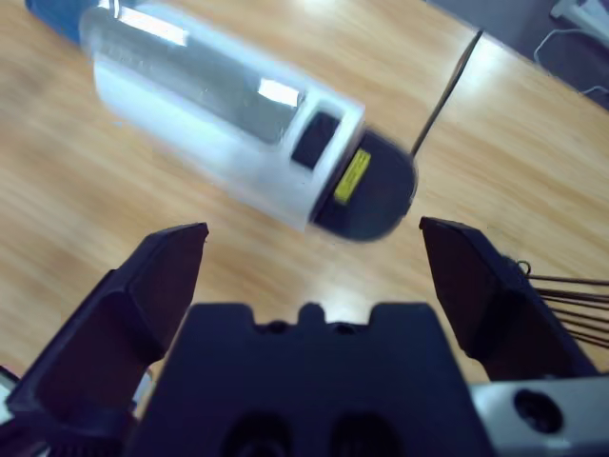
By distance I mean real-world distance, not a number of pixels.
From pixel (378, 140) to pixel (533, 168) it is 33 cm.
From pixel (381, 265) to pixel (95, 143) it is 45 cm.
From pixel (51, 237) to pixel (493, 416) it is 53 cm.
Between pixel (378, 140) and pixel (493, 416), the more distant from the lens is pixel (378, 140).
